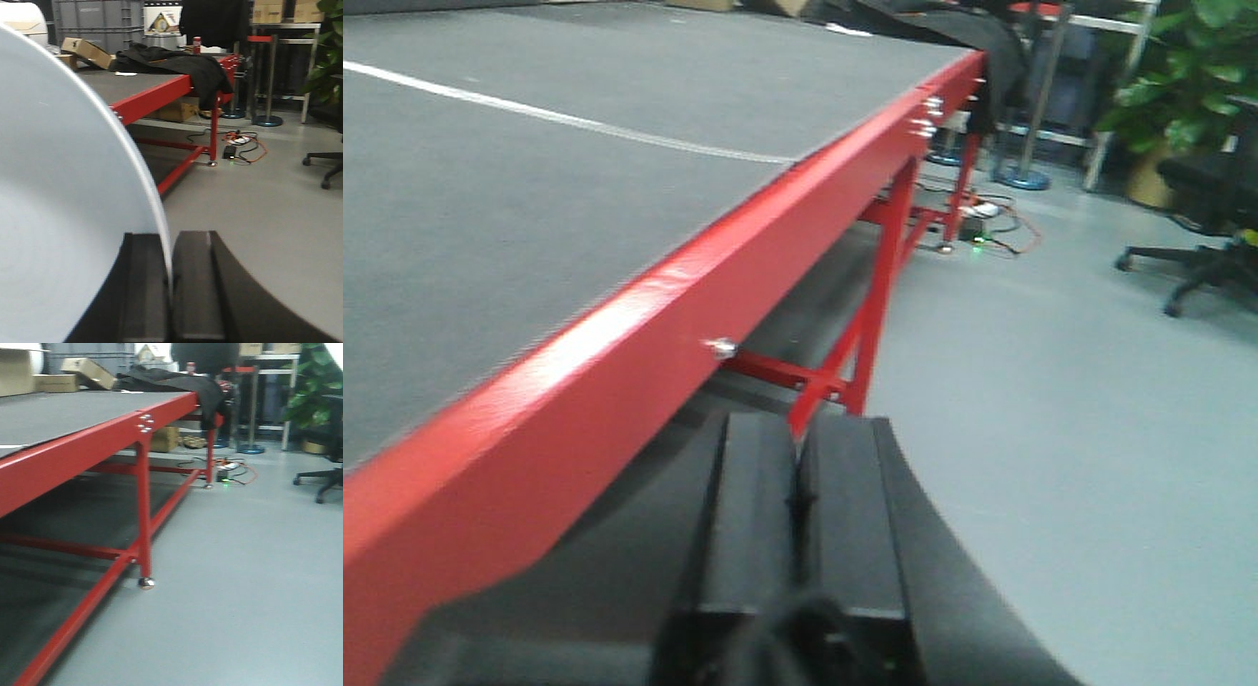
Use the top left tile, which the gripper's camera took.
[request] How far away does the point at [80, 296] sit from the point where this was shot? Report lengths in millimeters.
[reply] 144 mm
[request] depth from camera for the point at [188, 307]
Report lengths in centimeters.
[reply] 9 cm
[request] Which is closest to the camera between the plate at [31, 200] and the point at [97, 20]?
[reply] the plate at [31, 200]
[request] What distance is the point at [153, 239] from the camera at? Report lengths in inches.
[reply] 4 in
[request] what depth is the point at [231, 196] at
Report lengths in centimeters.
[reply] 230 cm
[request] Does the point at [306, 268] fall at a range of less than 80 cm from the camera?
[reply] no
